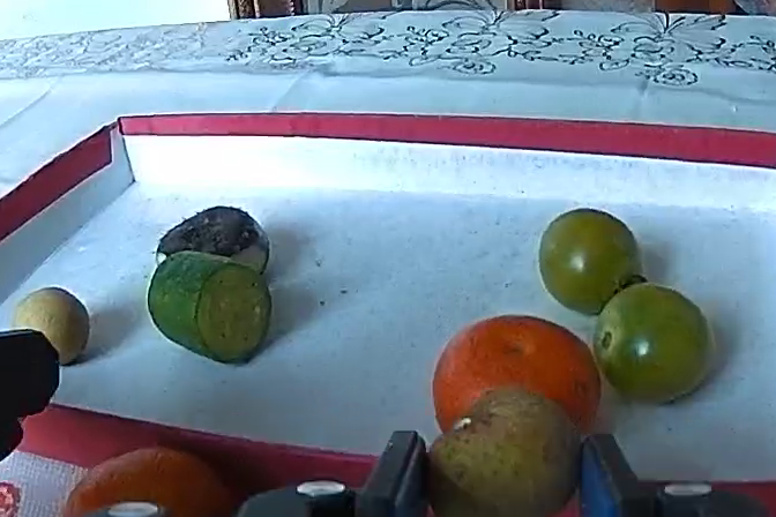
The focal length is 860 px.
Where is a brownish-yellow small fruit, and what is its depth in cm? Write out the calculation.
Position in the image: (504, 471)
Edge pixels: (459, 420), (552, 516)
Size in the image = sqrt((552 - 459)^2 + (516 - 420)^2) = 134 px
Physical size ≈ 2.2 cm
Depth = focal length * physical size / size in the image = 860 * 2.2 / 134 = 14.1 cm
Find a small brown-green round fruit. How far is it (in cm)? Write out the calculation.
Position in the image: (651, 341)
Edge pixels: (653, 284), (653, 402)
Size in the image = 402 - 284 = 118 px
Physical size ≈ 3.3 cm
Depth = focal length * physical size / size in the image = 860 * 3.3 / 118 = 24.1 cm
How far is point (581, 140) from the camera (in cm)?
34.8
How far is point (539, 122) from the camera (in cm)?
35.0
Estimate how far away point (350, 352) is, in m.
0.278
